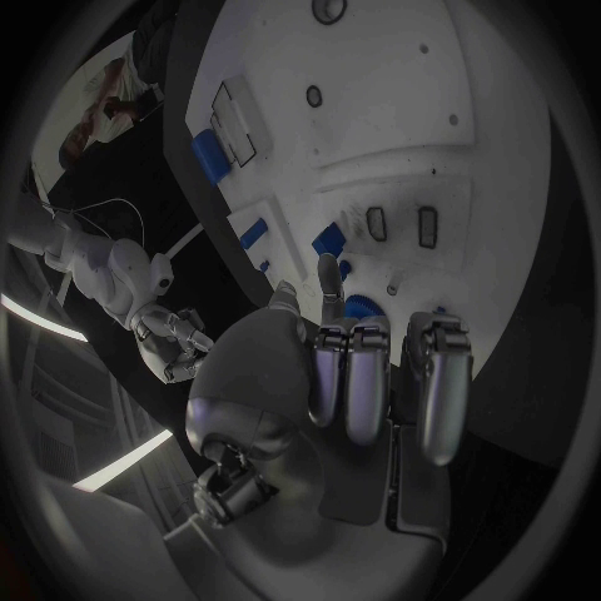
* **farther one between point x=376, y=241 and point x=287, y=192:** point x=287, y=192
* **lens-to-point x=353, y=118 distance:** 7.2 cm
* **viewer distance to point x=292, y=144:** 11.7 cm
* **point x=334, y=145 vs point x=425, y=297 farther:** point x=425, y=297
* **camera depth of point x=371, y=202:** 9.9 cm
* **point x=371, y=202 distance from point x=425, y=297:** 7.5 cm
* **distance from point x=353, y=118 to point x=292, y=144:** 6.2 cm
